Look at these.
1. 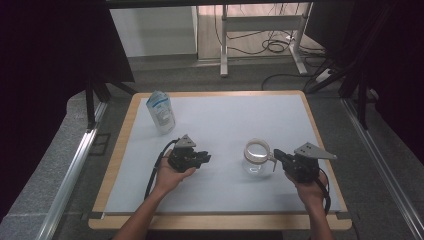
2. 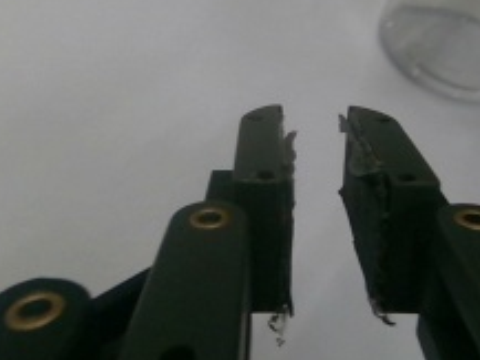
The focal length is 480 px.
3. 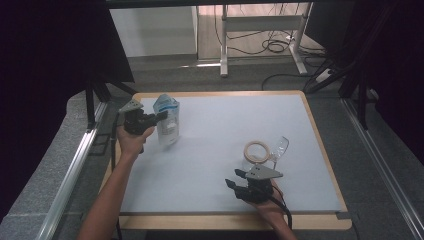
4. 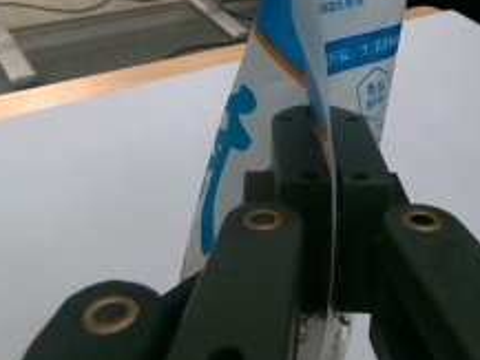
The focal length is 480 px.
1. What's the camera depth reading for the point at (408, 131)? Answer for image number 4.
38.9 centimetres
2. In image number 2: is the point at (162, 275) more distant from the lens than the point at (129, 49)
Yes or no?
no
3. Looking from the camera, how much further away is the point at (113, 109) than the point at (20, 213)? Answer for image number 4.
7.7 centimetres
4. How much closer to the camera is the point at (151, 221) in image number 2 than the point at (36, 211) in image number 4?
11.2 centimetres
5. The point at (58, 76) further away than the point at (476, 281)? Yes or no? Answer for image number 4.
yes
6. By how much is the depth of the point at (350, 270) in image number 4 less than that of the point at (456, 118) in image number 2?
12.2 centimetres
